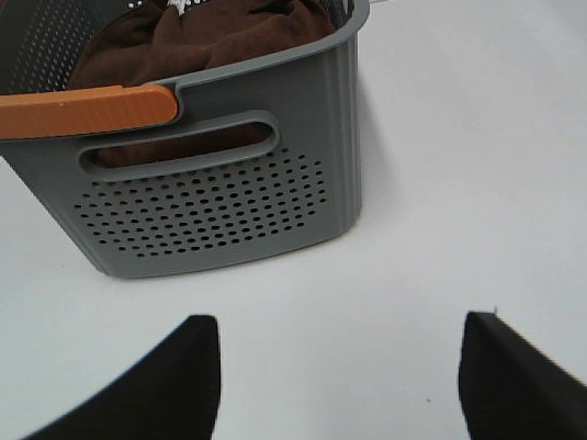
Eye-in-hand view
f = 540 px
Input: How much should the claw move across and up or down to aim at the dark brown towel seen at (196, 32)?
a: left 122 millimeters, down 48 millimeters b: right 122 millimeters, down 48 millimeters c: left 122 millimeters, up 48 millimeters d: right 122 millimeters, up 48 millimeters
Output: c: left 122 millimeters, up 48 millimeters
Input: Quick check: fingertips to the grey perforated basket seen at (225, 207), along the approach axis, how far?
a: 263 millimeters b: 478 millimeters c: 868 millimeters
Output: a: 263 millimeters
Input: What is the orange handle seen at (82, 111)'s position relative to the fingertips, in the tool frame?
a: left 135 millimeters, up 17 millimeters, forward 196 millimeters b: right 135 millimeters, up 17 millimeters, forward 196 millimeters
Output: a: left 135 millimeters, up 17 millimeters, forward 196 millimeters
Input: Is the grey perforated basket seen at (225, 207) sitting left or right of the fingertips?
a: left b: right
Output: a: left
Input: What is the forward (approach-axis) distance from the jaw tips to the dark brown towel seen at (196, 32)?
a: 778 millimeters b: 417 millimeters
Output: b: 417 millimeters
